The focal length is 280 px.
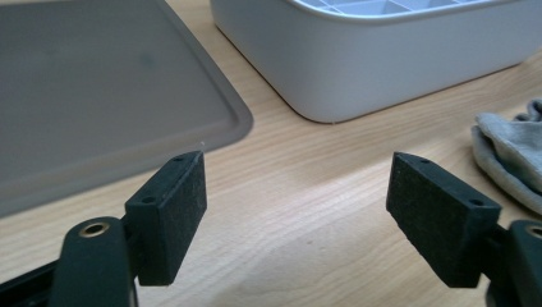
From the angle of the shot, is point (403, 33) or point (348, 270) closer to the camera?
point (348, 270)

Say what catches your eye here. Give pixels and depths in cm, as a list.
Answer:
- sock [510, 154]: 16.4 cm

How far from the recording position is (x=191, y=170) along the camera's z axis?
0.278 ft

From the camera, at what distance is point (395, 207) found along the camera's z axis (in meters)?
0.095

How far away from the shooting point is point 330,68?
16.6 cm

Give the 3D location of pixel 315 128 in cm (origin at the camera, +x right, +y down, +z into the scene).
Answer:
(3.1, -1.8, 20.0)

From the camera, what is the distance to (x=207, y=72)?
23.8cm

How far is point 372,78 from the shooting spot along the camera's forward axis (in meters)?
0.181

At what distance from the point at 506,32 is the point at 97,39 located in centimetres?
36.3

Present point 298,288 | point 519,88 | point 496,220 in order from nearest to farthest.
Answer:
point 496,220, point 298,288, point 519,88

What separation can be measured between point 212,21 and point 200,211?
11.27 inches

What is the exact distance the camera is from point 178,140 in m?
0.182

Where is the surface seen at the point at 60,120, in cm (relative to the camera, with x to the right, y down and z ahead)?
(-14.1, -2.2, 18.4)

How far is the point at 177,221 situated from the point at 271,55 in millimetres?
162

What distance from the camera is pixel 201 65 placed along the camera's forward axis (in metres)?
0.244

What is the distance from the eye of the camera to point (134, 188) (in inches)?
6.03

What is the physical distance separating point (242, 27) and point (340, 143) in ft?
0.429

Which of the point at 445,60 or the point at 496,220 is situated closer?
the point at 496,220
